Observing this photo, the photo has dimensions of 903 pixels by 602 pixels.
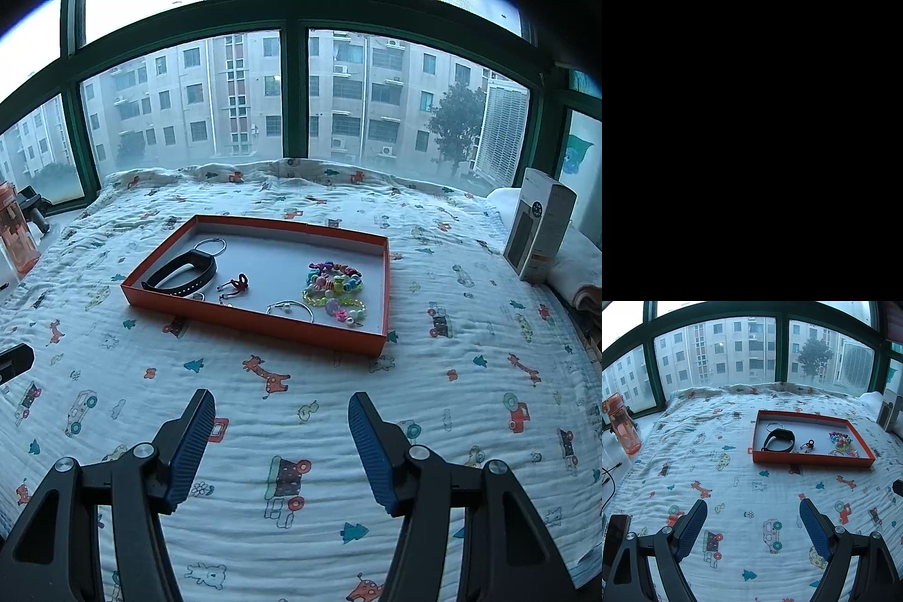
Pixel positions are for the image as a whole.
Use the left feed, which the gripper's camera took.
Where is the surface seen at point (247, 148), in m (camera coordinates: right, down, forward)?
(-0.122, -0.372, 0.608)

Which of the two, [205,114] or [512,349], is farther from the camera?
[205,114]

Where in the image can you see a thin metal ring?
[210, 245]

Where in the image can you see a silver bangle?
[287,307]

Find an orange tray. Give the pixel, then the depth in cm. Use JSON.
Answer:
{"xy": [260, 324], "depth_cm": 26.8}

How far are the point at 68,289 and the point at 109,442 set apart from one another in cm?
29.0

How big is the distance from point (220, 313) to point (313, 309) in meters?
0.098

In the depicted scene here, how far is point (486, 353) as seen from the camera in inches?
10.36

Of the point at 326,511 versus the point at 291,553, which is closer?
the point at 291,553

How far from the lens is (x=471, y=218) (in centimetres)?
51.5

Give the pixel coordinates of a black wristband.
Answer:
(182, 275)

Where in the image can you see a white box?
(541, 231)

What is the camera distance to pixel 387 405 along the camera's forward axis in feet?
0.731

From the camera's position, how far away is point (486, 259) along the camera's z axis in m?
0.410

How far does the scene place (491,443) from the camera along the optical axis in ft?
0.611

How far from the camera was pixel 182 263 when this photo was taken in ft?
1.161

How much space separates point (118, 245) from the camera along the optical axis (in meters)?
0.423

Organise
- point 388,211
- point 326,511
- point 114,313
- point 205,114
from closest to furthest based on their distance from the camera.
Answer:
1. point 326,511
2. point 114,313
3. point 388,211
4. point 205,114

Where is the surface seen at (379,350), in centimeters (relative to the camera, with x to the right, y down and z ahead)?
(7.3, 4.5, 25.3)

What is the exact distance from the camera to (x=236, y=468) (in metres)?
0.178

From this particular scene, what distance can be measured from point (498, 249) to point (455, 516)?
471 mm

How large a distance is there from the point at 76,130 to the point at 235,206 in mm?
579
